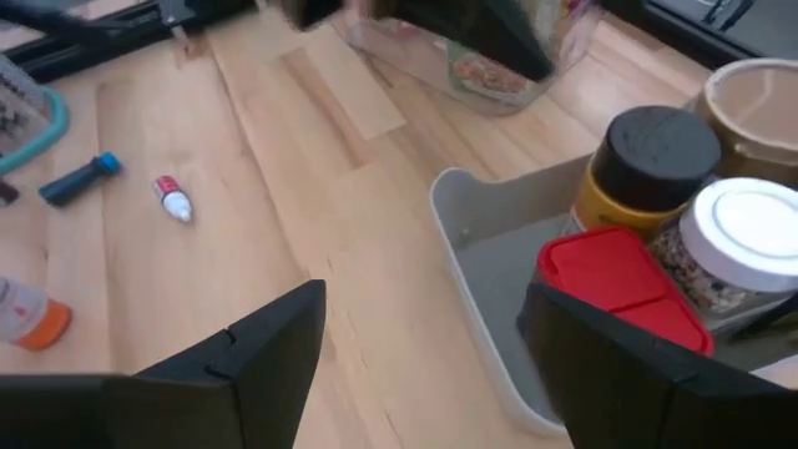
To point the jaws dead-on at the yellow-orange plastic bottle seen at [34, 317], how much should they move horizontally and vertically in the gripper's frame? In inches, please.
left: 9.9 inches, then down: 3.7 inches
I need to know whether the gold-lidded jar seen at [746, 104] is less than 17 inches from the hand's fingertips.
yes
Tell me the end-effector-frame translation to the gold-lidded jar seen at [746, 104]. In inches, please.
right: 5.7 inches, then up: 1.7 inches, then forward: 3.6 inches
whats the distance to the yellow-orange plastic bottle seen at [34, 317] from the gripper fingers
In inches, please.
11.8 inches
